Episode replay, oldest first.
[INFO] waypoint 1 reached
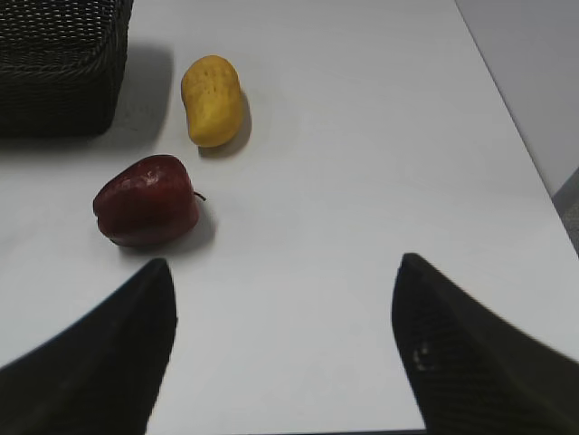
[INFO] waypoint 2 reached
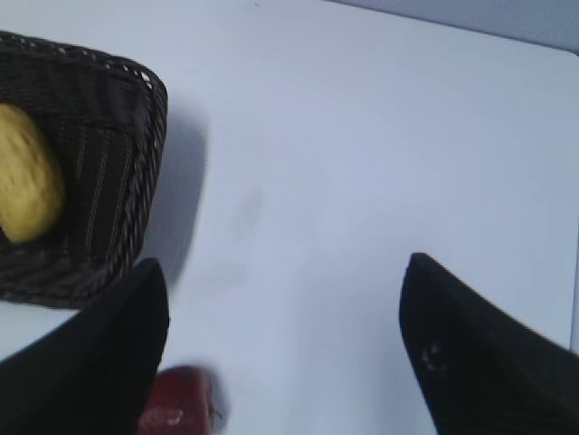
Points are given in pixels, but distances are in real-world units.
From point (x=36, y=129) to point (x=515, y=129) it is 0.447 meters.
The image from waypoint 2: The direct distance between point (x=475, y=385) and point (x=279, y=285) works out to 0.338 meters.
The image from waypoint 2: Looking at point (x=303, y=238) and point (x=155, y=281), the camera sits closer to point (x=155, y=281).
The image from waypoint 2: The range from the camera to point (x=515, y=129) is 0.455 meters.
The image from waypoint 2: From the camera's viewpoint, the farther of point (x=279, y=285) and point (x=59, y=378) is point (x=279, y=285).
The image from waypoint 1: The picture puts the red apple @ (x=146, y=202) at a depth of 0.333 meters.
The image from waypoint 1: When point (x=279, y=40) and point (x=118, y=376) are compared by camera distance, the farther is point (x=279, y=40).
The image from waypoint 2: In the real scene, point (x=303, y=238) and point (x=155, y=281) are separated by 0.314 meters, point to point.
